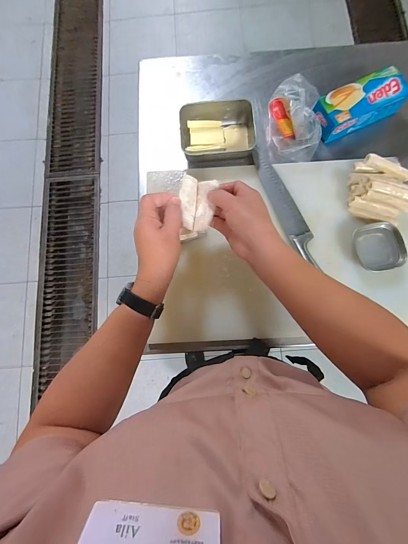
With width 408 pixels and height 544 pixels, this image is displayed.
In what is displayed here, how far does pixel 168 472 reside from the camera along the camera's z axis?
187 mm

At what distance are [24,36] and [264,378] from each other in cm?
245.6

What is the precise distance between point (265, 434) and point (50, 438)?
0.21m

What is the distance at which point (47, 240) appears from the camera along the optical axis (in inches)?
58.40

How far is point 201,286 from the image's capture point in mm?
465

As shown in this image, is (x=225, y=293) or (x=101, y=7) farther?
(x=101, y=7)

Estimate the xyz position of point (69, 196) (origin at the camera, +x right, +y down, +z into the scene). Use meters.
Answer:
(-0.804, -0.450, 1.640)

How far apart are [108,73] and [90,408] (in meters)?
2.02

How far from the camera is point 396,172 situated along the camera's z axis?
466mm

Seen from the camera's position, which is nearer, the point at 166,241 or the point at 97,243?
the point at 166,241

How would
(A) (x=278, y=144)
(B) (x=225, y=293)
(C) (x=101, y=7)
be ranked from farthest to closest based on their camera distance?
(C) (x=101, y=7) > (A) (x=278, y=144) > (B) (x=225, y=293)

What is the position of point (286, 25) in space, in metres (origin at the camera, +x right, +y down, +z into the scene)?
(0.576, -1.714, 1.905)

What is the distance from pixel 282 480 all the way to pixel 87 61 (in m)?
2.34

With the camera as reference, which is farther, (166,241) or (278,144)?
(278,144)

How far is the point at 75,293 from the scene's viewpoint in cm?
157.8

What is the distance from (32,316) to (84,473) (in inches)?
57.07

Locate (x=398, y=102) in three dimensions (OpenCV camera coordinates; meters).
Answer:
(0.359, -0.314, 0.506)

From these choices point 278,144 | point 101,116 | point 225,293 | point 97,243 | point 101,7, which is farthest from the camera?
point 101,7

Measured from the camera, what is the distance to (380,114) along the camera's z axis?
20.42 inches

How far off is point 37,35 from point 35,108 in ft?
1.69

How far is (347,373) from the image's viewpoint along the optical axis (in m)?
0.31

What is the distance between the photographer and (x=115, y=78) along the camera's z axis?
1696mm

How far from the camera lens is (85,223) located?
5.545 feet
